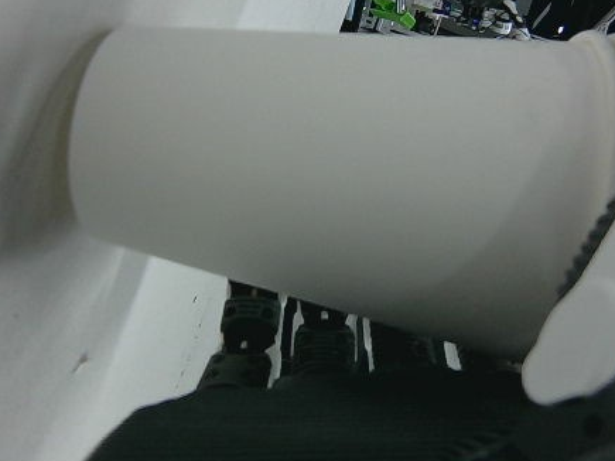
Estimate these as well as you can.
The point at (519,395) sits 96 mm from the camera.
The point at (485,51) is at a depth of 119 mm.
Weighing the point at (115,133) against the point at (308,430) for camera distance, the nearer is the point at (308,430).
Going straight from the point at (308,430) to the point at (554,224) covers 52 mm.
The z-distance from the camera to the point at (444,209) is 111 mm.
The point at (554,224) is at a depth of 106 mm.
